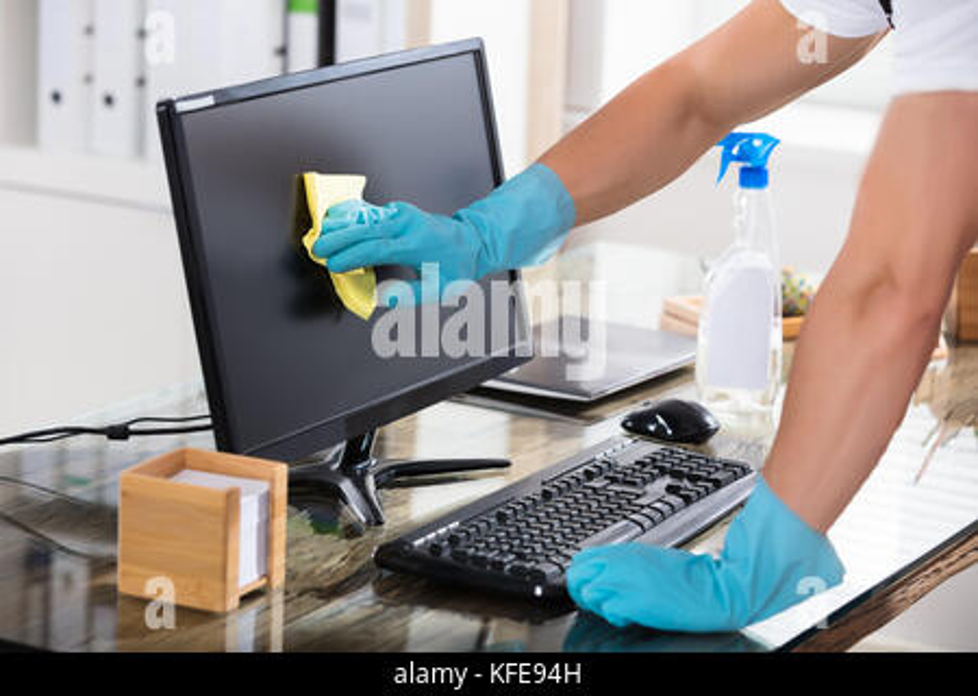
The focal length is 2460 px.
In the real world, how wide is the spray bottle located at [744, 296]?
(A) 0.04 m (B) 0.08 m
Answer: (B) 0.08 m
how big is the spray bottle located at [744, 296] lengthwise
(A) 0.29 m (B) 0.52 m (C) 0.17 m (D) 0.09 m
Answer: (A) 0.29 m
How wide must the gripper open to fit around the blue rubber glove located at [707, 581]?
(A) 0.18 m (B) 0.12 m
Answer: (B) 0.12 m
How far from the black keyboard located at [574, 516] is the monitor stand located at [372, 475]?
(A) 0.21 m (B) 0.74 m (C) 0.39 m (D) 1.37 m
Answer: (A) 0.21 m
